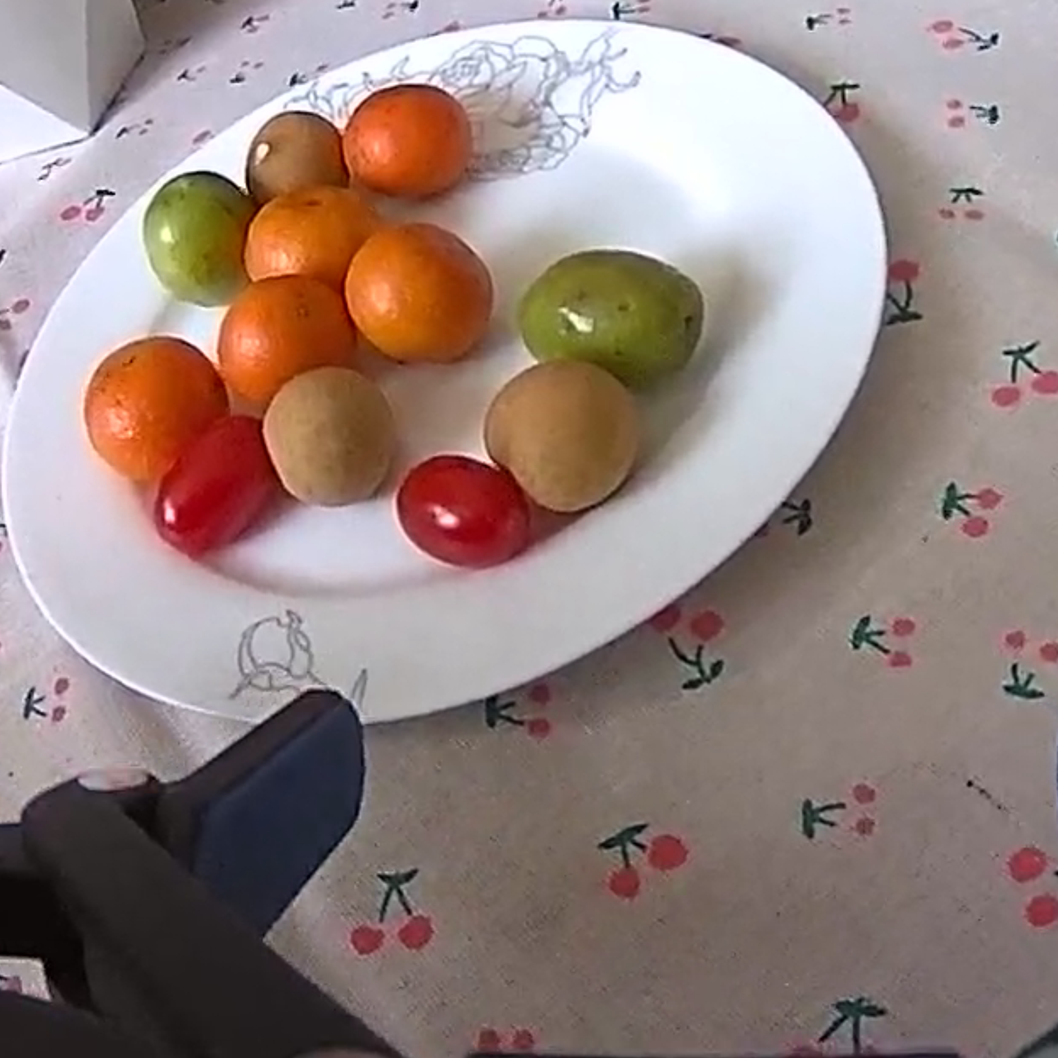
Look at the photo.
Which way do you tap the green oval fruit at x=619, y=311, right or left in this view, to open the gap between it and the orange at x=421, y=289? right
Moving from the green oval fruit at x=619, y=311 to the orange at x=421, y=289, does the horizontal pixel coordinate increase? no
